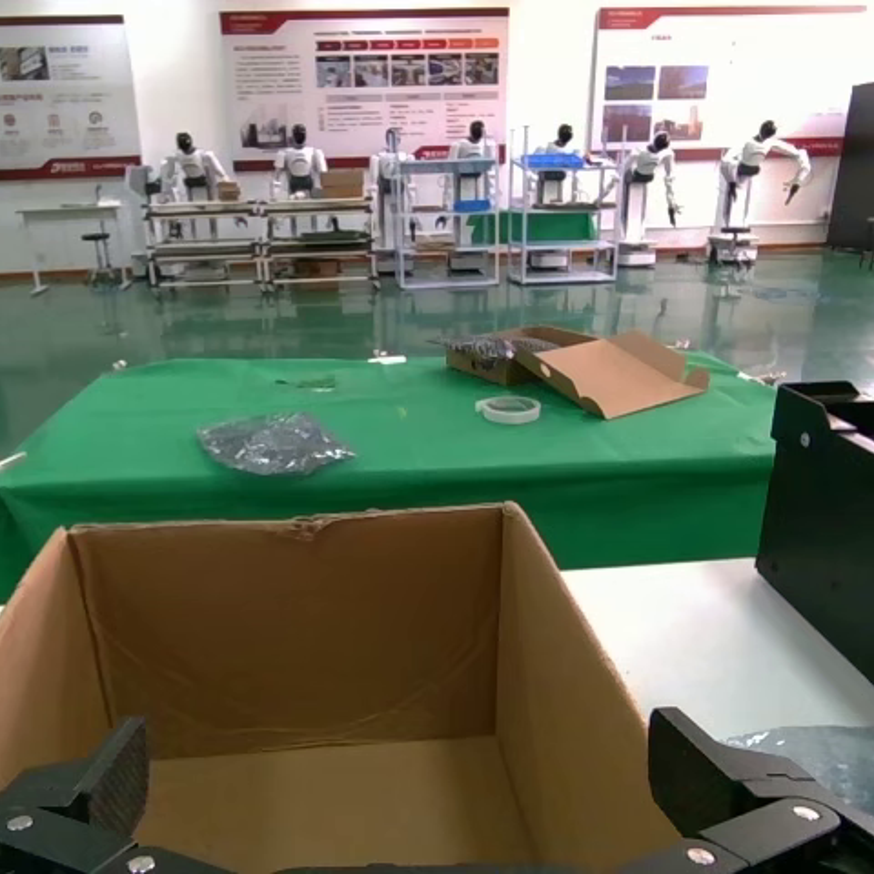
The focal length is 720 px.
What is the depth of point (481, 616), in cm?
40.0
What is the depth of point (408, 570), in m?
0.387
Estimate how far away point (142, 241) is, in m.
6.772
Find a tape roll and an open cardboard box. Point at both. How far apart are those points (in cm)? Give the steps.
Tape roll: at (507, 410), depth: about 108.3 cm
Open cardboard box: at (589, 363), depth: about 117.1 cm
Gap in the image plane: about 17.1 cm
Depth gap = 117.1 - 108.3 = 8.8 cm
Straight-line distance = sqrt(gap in the image plane^2 + depth gap^2) = sqrt(17.1^2 + 8.8^2) = 19.2 cm
